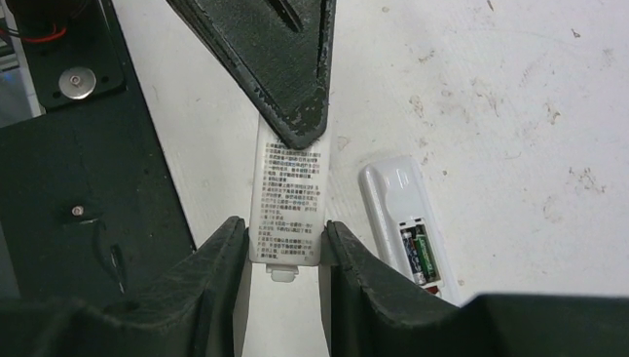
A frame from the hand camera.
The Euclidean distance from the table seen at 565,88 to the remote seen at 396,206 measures 0.223m.
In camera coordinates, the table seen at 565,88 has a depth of 0.421m.
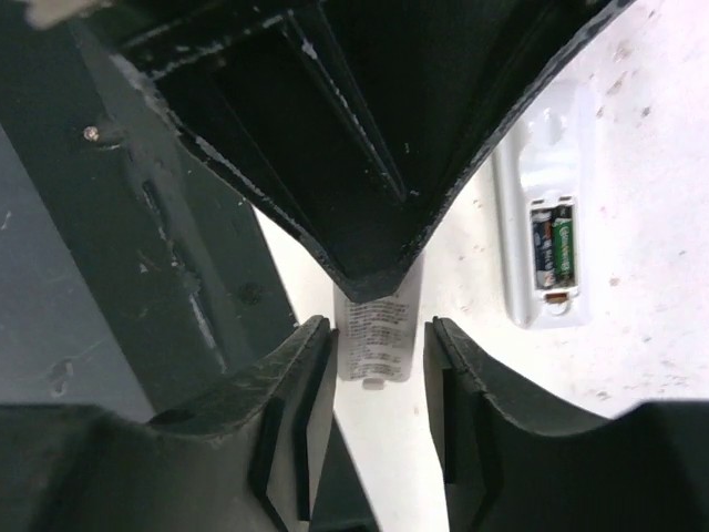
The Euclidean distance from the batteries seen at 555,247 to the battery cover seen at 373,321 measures 0.152m.
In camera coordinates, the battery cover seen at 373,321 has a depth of 0.138m.
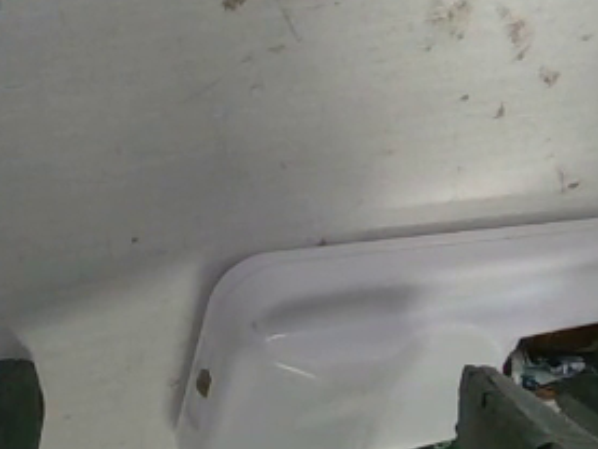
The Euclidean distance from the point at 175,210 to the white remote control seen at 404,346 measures 0.048m.
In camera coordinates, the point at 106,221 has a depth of 0.140m.
